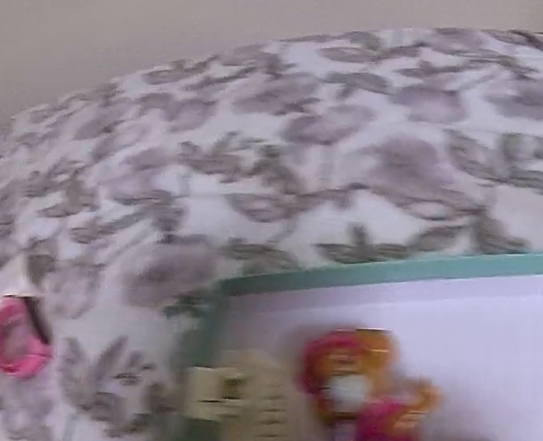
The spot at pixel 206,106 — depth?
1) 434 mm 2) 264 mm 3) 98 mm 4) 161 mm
1
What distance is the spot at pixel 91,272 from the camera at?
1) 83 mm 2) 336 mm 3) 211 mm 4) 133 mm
2
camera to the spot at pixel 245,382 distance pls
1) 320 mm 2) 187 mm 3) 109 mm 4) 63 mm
2
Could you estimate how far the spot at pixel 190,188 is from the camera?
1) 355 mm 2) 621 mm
1
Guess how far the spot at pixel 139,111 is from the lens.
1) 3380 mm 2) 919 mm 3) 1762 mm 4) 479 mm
4
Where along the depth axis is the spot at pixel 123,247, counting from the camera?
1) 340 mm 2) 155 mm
1
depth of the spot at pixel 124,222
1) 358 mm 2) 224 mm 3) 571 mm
1
